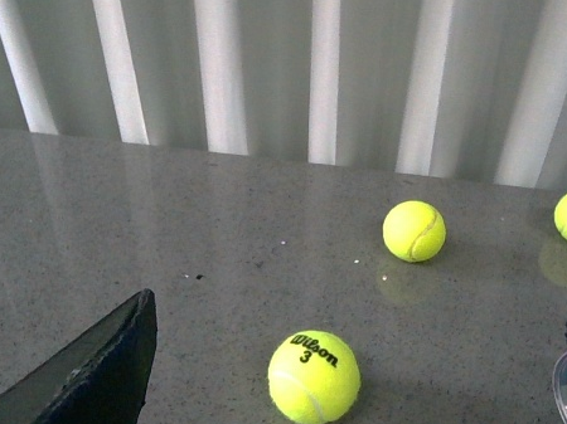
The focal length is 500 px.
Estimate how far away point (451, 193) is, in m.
0.70
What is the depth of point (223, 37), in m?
0.67
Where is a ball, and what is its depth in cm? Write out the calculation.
Position in the image: (314, 374)
Opposite edges: (269, 378), (359, 378)
Size in pixels = 359 - 269 = 90 px
Actual size ≈ 6.6 cm
Depth = focal length × actual size / size in pixels = 500 × 6.6 / 90 = 36.7 cm
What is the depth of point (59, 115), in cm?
81.7
